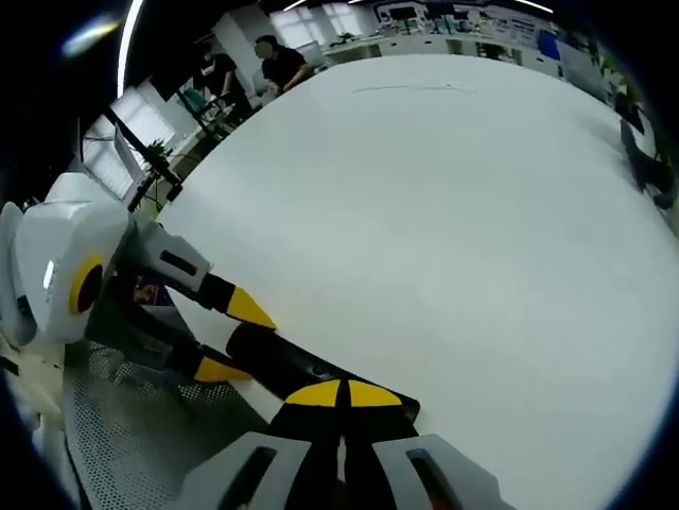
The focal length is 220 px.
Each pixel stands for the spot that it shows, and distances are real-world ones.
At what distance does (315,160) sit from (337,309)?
0.212 meters

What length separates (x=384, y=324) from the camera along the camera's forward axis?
0.476 feet

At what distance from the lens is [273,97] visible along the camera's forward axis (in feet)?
4.980

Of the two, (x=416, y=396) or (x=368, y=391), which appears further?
(x=416, y=396)

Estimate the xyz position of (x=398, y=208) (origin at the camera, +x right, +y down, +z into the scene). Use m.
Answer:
(0.050, -0.057, 0.187)

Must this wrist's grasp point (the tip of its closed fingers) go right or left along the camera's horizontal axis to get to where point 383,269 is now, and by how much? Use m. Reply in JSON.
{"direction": "right", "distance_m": 0.020}

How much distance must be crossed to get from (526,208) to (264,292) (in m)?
0.249

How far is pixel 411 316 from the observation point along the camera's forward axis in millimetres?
141

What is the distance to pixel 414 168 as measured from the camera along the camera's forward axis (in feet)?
0.671

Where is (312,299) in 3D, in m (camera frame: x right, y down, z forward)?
(-0.023, 0.020, 0.174)

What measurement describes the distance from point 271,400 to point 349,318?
87mm

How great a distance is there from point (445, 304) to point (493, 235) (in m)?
0.071

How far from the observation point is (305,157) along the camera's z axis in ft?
0.951

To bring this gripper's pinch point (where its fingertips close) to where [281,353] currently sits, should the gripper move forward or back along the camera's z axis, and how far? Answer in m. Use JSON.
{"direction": "forward", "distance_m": 0.025}

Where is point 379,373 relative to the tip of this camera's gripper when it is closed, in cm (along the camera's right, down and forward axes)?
(1.3, 0.8, 0.3)

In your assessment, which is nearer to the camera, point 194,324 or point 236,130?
point 194,324

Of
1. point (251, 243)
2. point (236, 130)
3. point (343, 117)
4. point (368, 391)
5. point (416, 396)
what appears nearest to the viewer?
point (368, 391)

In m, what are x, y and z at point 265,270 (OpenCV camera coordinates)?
(-0.073, -0.003, 0.208)

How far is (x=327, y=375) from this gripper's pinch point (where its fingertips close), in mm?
25

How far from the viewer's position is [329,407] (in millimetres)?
73

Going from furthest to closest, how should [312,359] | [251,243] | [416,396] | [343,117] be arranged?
1. [343,117]
2. [251,243]
3. [312,359]
4. [416,396]

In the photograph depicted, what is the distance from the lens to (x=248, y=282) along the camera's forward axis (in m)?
0.209

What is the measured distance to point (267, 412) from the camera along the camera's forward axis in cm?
13.8

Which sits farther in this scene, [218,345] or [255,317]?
[218,345]

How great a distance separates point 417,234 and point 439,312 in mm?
66

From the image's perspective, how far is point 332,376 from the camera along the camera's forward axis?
0.135 m

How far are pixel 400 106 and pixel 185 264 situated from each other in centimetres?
37.6
